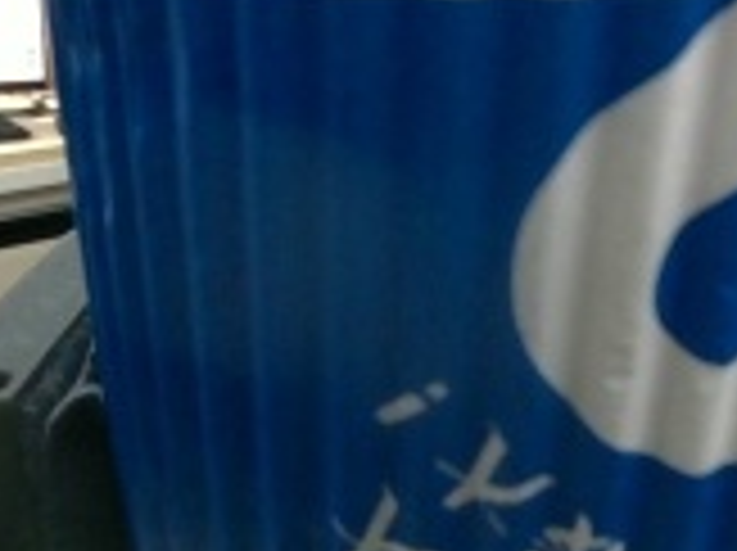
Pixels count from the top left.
Question: Estimate depth: the spot at pixel <38, 56>. Reply in plain English.
Answer: Depth: 74.1 inches.

Question: Estimate depth: the spot at pixel <151, 499>. Reply in plain English.
Answer: Depth: 2.7 inches.

Question: Estimate depth: the spot at pixel <427, 110>. Reply in plain English.
Answer: Depth: 1.8 inches.

Question: Estimate depth: the spot at pixel <508, 368>. Reply in plain English.
Answer: Depth: 2.0 inches.

Question: Estimate depth: the spot at pixel <282, 345>. Reply in plain English.
Answer: Depth: 2.1 inches.

Question: Estimate depth: the spot at pixel <617, 350>. Reply in plain English.
Answer: Depth: 1.9 inches.

Question: Please estimate how far the spot at pixel <427, 110> lies from the spot at pixel <508, 368>. Reply in plain English.
Answer: It comes to 0.5 inches.

Question: What's the camera's distance to the spot at pixel <725, 444>? Reply in plain English.
Answer: It's about 2.0 inches away.

